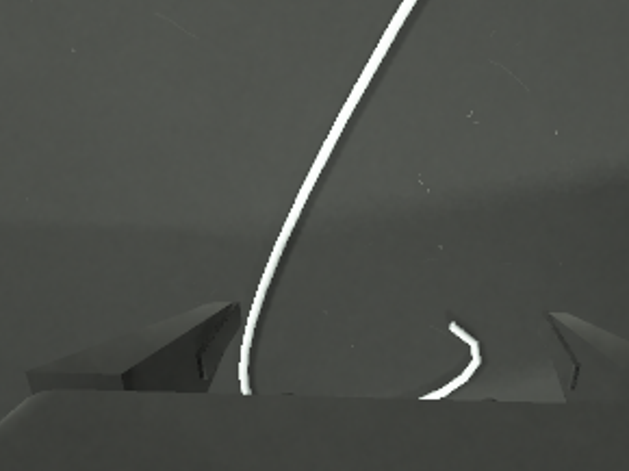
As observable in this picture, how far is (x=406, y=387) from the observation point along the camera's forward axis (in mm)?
327

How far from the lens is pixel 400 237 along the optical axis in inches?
11.40

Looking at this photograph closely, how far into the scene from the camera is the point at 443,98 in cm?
25.4

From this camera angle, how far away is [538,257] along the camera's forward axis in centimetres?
26.8

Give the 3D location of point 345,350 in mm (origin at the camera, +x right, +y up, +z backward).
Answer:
(28, -90, -330)

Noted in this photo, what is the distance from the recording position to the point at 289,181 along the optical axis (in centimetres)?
29.7

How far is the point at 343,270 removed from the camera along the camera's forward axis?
308 mm

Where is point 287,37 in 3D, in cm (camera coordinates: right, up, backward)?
(-1.2, 11.7, -26.8)

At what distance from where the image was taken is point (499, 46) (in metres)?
0.236

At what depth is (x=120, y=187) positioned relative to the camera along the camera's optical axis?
0.330 metres

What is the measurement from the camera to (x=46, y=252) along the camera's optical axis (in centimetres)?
36.3
